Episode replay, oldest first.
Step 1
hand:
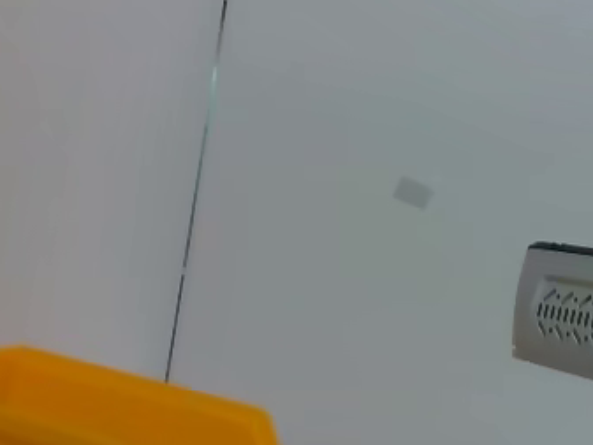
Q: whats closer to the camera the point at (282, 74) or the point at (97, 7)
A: the point at (97, 7)
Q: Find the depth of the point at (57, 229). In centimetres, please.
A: 77.0cm
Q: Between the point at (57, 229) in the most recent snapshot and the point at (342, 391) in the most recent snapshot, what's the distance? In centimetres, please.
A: 30.0cm
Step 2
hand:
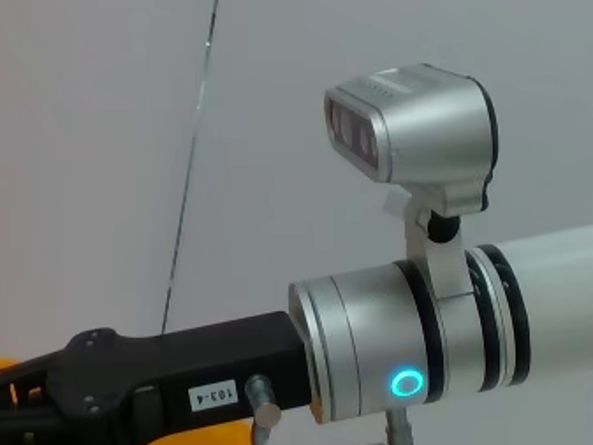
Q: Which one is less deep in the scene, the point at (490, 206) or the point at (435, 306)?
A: the point at (435, 306)
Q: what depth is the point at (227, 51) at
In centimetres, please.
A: 96.5cm
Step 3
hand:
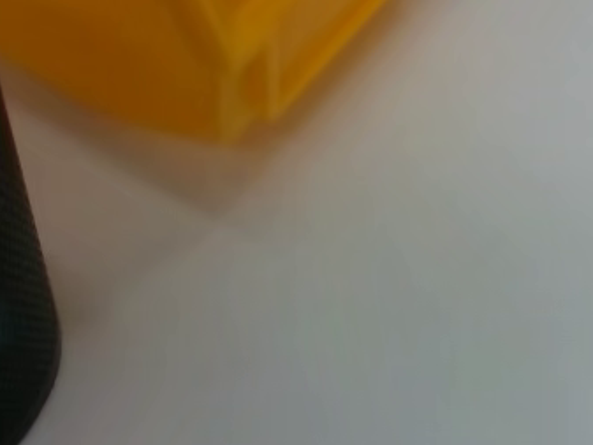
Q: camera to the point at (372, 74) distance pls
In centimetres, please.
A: 31.4cm
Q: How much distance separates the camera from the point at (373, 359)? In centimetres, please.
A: 25.5cm
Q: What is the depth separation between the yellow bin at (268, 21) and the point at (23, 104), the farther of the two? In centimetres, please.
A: 6.3cm
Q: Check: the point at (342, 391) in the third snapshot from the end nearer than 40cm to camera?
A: no
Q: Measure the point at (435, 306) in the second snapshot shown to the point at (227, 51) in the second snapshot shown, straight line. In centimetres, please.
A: 57.4cm
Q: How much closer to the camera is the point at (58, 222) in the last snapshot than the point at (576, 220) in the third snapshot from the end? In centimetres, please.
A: 60.5cm
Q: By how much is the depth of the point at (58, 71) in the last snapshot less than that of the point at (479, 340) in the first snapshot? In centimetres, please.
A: 61.1cm
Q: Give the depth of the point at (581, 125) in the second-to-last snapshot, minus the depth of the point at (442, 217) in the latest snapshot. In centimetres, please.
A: 59.8cm
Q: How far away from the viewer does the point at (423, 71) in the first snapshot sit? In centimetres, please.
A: 92.0cm
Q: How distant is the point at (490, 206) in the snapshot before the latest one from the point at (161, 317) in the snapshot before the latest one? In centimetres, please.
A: 31.1cm
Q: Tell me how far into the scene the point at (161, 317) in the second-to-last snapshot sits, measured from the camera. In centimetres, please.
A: 97.3cm
